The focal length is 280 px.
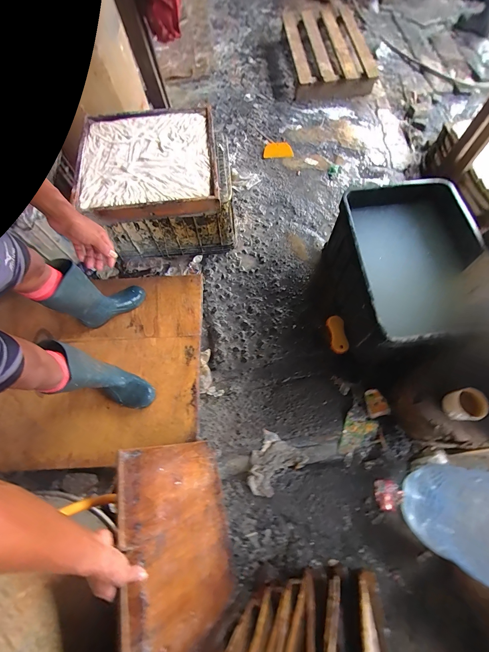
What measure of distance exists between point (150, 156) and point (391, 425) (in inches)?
52.09

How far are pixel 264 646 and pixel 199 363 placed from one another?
2.573 ft

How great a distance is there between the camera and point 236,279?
4.182 ft

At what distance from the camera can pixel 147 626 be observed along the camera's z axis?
1.710ft

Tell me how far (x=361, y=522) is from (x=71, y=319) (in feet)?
4.385

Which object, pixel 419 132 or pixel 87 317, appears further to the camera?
pixel 419 132

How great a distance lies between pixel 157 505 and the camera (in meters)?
0.646

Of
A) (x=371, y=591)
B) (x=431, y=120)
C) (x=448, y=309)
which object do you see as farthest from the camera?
(x=431, y=120)

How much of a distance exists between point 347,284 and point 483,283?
0.471 meters

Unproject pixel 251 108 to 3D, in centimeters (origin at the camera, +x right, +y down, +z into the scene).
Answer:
(4.0, -130.8, 166.8)

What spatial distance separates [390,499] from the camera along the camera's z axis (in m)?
0.934

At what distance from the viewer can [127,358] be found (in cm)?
113.9

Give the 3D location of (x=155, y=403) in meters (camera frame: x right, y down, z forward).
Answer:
(-0.338, 0.293, 1.056)

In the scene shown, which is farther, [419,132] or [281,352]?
[419,132]

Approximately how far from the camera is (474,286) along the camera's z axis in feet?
3.426

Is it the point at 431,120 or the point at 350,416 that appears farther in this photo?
the point at 431,120

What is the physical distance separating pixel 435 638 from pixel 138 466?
1007 millimetres

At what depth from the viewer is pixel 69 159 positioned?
119.1cm

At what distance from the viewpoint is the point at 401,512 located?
923mm

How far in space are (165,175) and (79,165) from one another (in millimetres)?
326

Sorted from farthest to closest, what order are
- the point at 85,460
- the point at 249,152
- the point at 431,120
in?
the point at 431,120 > the point at 249,152 > the point at 85,460

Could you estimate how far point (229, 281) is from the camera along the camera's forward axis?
127.4 centimetres

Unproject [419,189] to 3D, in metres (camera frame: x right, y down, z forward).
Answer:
(0.636, -0.496, 1.012)
